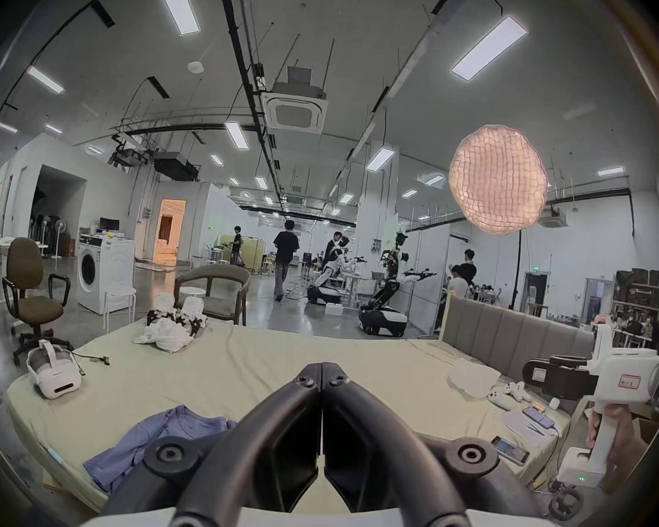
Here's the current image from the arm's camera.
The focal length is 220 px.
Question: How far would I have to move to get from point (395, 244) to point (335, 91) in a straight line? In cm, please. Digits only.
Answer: 432

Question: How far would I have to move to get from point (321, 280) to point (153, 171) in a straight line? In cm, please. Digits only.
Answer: 706

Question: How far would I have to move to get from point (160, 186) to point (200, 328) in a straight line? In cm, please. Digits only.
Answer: 779

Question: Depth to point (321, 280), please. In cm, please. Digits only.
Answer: 458

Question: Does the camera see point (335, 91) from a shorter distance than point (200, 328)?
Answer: No.

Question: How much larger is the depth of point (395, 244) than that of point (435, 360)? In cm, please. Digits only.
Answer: 214

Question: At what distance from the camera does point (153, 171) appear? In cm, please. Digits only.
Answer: 549

